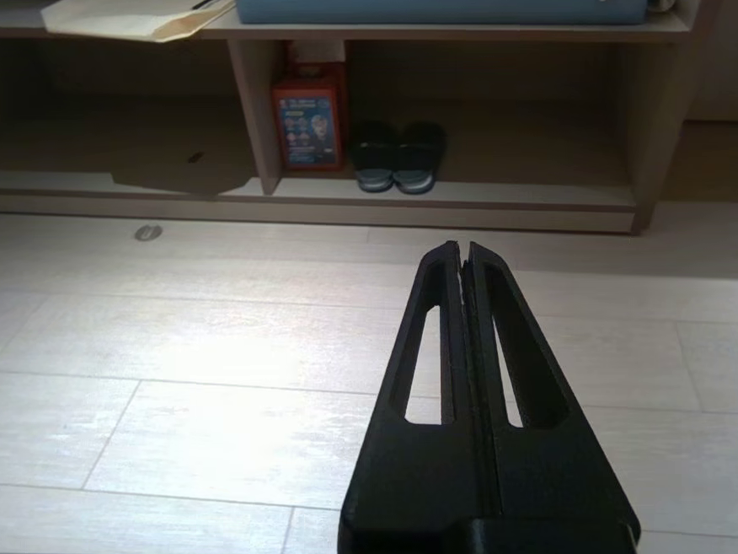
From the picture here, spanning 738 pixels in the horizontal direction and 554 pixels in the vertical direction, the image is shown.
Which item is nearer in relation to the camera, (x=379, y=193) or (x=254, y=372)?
(x=254, y=372)

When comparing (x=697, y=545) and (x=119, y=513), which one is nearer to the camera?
(x=697, y=545)

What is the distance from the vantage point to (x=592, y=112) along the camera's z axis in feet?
4.547

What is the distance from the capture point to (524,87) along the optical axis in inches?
57.19

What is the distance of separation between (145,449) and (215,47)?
42.45 inches

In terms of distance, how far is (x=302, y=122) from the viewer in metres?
1.207

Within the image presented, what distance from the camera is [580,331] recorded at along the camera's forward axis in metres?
0.961

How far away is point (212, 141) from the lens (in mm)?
1407

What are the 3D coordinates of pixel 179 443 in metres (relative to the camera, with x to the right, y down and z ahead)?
(-0.290, 0.256, 0.865)

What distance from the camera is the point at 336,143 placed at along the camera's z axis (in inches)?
48.28

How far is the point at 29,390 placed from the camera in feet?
3.165

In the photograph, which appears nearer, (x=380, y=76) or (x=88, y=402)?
(x=88, y=402)

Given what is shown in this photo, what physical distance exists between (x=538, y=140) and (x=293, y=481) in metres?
0.969

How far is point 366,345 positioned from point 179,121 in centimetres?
89.4

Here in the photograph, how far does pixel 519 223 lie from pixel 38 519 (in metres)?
0.982

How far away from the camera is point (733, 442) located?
30.70 inches

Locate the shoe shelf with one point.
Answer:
(529, 196)

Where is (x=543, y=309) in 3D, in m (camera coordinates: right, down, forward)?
(0.330, 0.060, 1.006)
